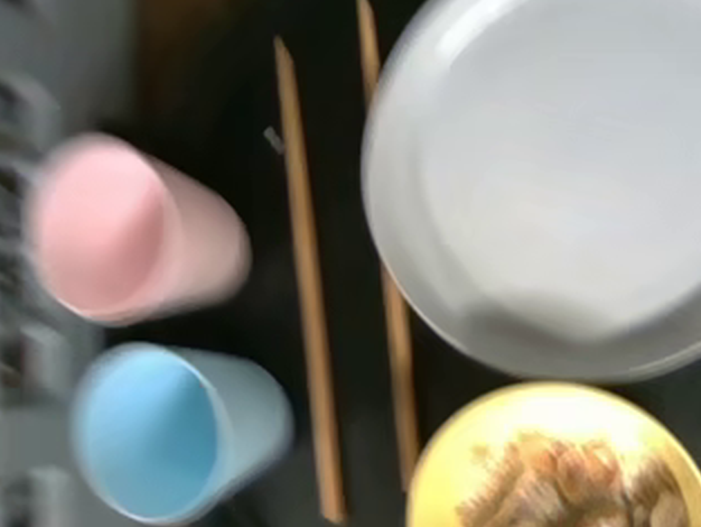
<question>If this photo were mirrored left to right, would the pink cup end up on the left half?
(1) yes (2) no</question>
<answer>(2)</answer>
<question>Which vertical edge of the picture, left or right, is nearest to the pink cup?
(1) left (2) right</question>
<answer>(1)</answer>
